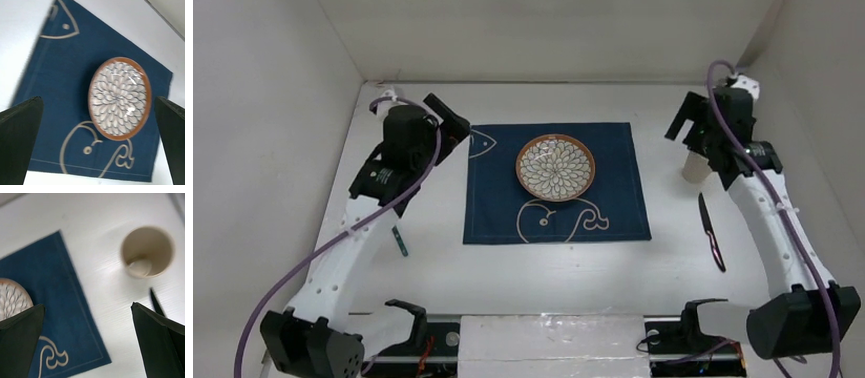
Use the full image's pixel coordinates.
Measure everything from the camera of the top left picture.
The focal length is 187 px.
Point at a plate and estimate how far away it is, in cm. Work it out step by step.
Pixel: (119, 98)
Opposite edges: (119, 57), (119, 141)
Span in pixels = 141 - 57 = 84 px
Real span ~ 20.6 cm
Depth = focal length * real span / span in pixels = 187 * 20.6 / 84 = 45.9 cm
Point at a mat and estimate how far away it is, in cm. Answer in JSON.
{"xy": [61, 81], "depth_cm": 40.1}
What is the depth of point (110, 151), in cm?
47.7
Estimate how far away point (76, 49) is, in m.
0.426
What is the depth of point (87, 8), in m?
0.449
